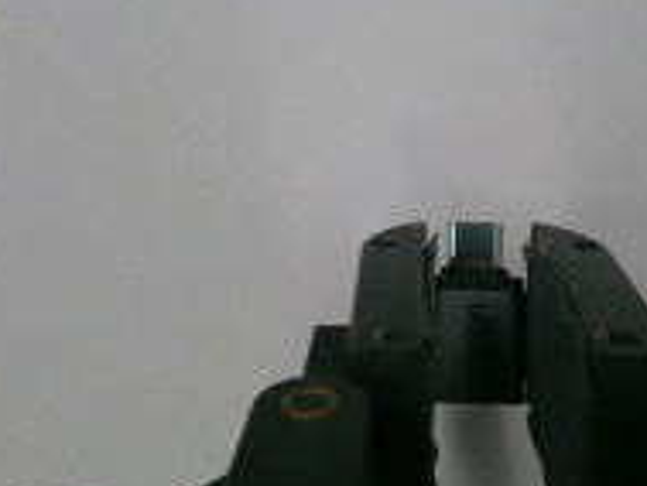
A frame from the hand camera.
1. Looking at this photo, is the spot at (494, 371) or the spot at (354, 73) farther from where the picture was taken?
The spot at (354, 73) lies farther out.
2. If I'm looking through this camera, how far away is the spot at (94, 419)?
Roughly 136 millimetres from the viewpoint.
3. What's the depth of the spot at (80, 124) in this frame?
I'd say 149 millimetres.
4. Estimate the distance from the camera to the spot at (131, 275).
That's 141 millimetres.
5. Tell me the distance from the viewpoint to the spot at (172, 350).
I'd say 137 millimetres.
